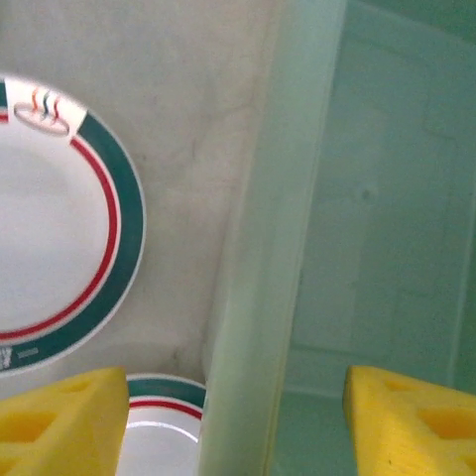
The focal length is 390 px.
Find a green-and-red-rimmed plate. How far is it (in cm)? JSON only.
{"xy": [160, 446], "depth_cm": 25.9}
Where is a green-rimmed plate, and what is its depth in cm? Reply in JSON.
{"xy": [34, 210], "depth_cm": 25.1}
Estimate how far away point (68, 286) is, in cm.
25.2
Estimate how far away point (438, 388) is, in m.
0.08
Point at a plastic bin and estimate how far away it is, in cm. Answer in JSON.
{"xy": [391, 240], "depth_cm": 30.0}
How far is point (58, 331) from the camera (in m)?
0.24
